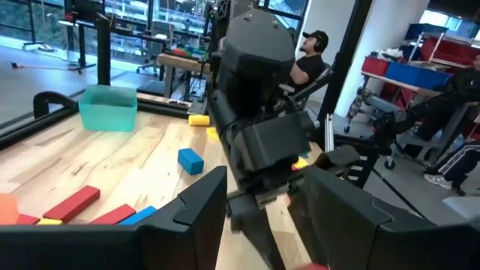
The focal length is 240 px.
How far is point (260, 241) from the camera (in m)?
0.204
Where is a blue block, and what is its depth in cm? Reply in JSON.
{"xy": [190, 160], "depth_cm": 49.4}
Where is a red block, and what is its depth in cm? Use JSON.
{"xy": [64, 212], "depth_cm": 32.8}
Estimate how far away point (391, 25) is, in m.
3.639
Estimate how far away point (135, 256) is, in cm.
3.7
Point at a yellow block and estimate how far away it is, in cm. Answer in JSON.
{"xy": [197, 120], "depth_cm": 74.5}
